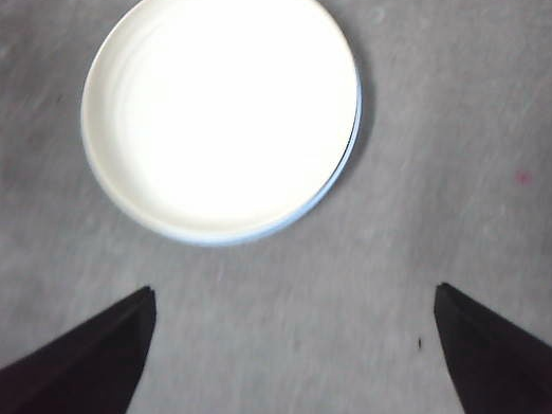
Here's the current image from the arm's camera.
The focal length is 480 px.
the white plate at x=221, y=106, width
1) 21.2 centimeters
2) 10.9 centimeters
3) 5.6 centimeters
1
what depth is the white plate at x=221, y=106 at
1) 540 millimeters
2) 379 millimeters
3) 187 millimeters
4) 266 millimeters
2
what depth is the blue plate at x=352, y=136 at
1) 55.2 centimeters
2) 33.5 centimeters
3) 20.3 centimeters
2
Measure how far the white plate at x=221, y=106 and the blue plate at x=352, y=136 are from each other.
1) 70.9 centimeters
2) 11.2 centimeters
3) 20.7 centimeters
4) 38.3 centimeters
2
